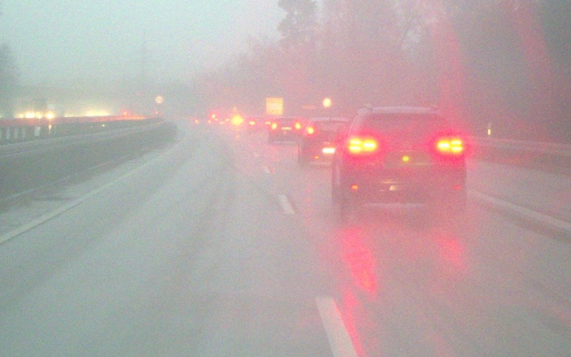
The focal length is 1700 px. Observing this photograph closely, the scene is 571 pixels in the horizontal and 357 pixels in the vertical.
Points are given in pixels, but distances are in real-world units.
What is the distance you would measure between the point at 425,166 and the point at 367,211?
1011 mm

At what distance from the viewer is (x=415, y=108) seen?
77.3ft

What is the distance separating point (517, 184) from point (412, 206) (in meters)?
1.46

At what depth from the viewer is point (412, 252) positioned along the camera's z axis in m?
23.5

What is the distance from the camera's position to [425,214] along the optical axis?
76.8 ft

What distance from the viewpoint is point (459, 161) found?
23.4 meters

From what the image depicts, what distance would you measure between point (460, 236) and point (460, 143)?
1.26m

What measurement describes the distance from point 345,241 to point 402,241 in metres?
0.80

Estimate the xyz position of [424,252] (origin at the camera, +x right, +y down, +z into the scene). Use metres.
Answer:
(1.91, 1.02, 23.38)

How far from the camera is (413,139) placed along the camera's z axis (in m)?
23.4

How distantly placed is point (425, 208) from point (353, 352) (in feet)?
41.1

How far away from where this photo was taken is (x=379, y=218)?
23412 mm

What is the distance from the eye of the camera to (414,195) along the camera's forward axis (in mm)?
23450

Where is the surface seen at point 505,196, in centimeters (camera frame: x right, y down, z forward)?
(303, 25, 2328)

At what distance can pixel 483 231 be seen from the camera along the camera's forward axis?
920 inches

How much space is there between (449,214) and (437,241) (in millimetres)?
412

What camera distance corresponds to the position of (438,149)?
23408 mm

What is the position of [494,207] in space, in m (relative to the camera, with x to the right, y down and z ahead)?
(2.87, 0.40, 23.34)
